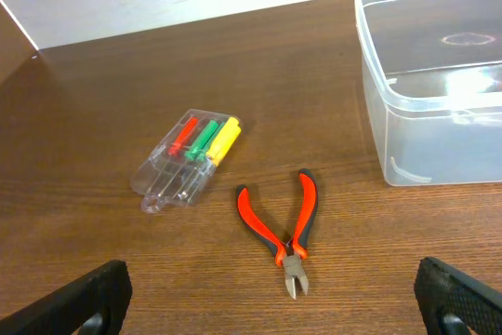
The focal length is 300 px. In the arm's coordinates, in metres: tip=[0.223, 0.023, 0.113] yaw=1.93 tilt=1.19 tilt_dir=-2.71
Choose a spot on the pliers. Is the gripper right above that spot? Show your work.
Pliers: at (303, 224)
Where the gripper would land: below the picture
Error right in the picture: about 0.003 m
Error up in the picture: about 0.085 m
Picture right, in the arm's axes = (cos(yaw), sin(yaw)) = (cos(1.93), sin(1.93)) = (-0.352, 0.936)
Picture up, in the arm's axes = (-sin(yaw), cos(yaw)) = (-0.936, -0.352)
Move = error right * picture right + error up * picture up = 0.003 * (-0.352, 0.936) + 0.085 * (-0.936, -0.352) = (-0.081, -0.027) m
Target = tip + move = (0.223, 0.023) + (-0.081, -0.027) = (0.142, -0.004) m
Distance to move = sqrt((-0.081)^2 + (-0.027)^2) = 0.085 m
Lined up (within 0.02 m)? 0.085 >= 0.02, so no
